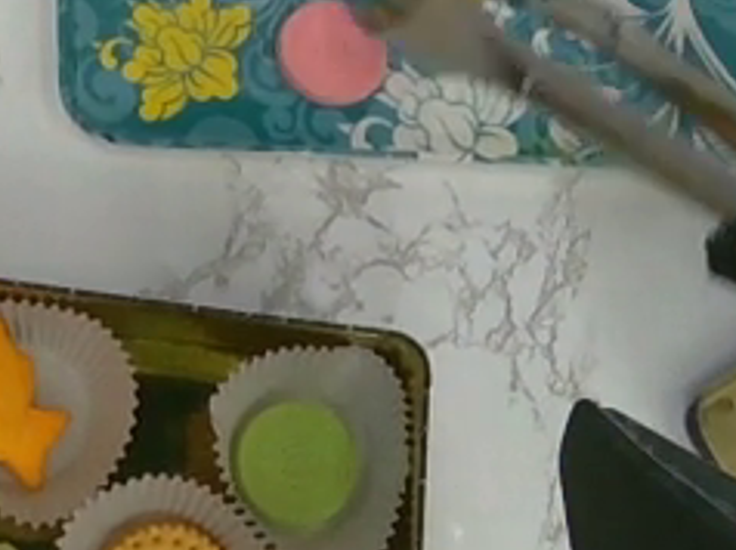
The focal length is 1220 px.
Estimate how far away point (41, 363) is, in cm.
41.2
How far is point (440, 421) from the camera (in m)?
0.454
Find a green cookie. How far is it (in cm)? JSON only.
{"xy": [292, 449], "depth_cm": 42.4}
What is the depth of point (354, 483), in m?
0.425
